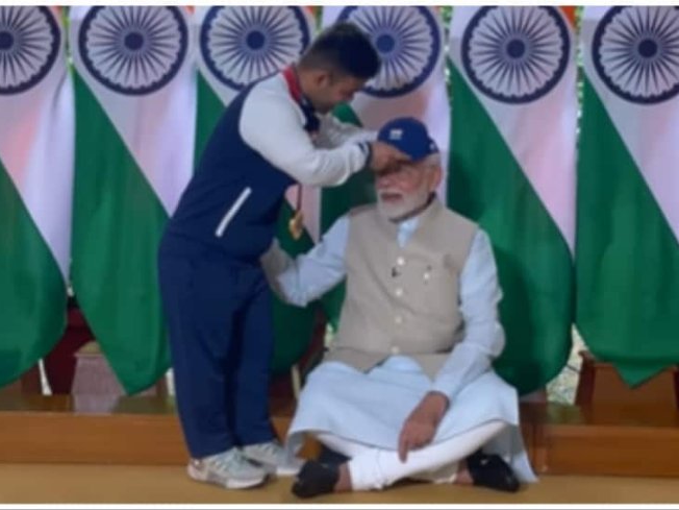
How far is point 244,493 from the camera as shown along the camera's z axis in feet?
10.2

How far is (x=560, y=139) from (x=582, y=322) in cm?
45

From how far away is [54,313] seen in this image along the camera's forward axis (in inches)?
136

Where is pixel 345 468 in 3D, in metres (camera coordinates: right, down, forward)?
(0.01, 0.46, 3.07)

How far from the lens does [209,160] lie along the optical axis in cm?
309

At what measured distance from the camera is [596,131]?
11.0 feet

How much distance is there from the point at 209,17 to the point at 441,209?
2.34 ft

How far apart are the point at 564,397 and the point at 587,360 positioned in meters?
0.27

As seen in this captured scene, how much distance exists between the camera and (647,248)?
3.41 metres

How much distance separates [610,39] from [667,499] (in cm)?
106

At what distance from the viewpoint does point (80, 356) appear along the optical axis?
11.6 feet

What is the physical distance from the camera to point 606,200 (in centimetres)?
339

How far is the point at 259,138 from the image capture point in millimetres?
2993

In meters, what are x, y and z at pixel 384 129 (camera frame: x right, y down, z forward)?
(0.10, -0.28, 3.14)

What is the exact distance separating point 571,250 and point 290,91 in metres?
0.83

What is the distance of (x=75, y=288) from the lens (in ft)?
11.4

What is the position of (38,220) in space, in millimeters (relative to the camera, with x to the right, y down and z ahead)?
(-730, -83, 3434)

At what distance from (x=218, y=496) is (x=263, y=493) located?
10 centimetres
